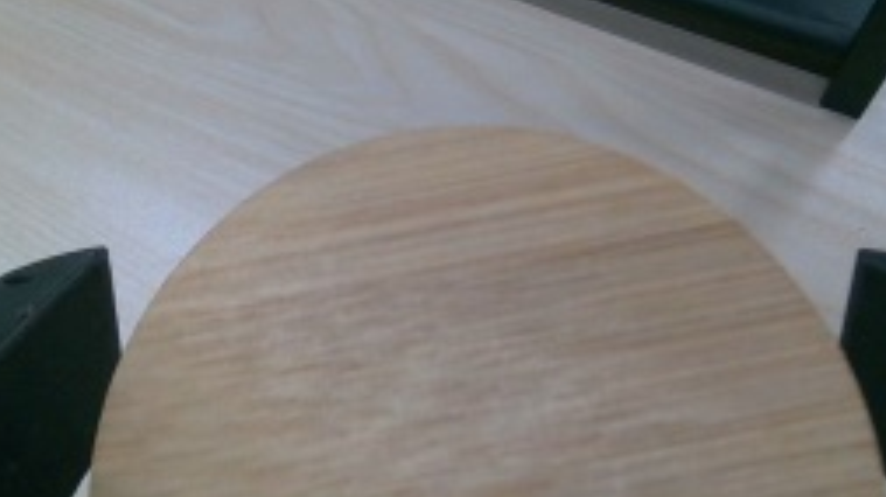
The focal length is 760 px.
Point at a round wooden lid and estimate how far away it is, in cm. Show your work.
Position in the image: (485, 428)
Edges: (113, 388), (856, 388)
Apparent size = 856 - 113 = 743 px
Real size ~ 6.1 cm
Distance = focal length * real size / apparent size = 760 * 6.1 / 743 = 6.2 cm
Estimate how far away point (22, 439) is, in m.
0.072
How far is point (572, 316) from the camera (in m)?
0.071
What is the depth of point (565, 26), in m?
0.216
